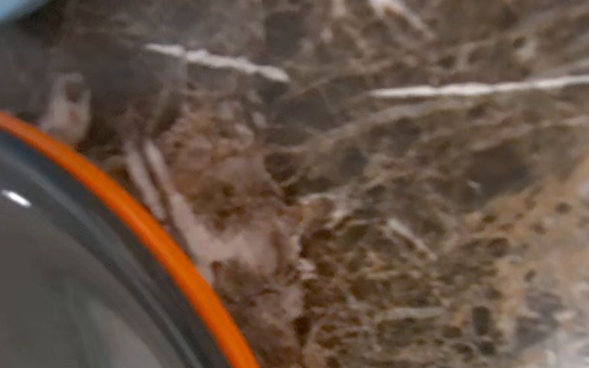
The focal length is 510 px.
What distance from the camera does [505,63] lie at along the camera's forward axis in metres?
0.088

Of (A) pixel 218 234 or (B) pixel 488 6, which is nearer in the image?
(B) pixel 488 6

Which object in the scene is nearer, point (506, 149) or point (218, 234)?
point (506, 149)

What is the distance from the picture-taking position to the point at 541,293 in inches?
3.60

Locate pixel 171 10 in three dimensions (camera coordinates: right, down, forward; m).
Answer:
(-0.024, -0.030, 0.105)

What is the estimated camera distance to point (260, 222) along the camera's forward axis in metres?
0.107

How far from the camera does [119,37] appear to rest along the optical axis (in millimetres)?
110

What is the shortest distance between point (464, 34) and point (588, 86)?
0.021 m

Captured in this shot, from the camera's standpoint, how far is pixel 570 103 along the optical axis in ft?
0.281

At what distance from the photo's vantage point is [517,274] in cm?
9.2

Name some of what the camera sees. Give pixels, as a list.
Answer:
- orange plate [114, 193]

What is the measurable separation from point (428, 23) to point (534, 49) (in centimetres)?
1.7

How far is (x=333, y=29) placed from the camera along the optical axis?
9.6cm

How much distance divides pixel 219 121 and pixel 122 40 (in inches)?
1.01

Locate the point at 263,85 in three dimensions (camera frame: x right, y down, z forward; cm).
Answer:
(-0.6, -1.7, 10.2)

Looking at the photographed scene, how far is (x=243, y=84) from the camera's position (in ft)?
0.338

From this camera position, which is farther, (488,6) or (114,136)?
(114,136)

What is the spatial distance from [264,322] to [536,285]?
56mm
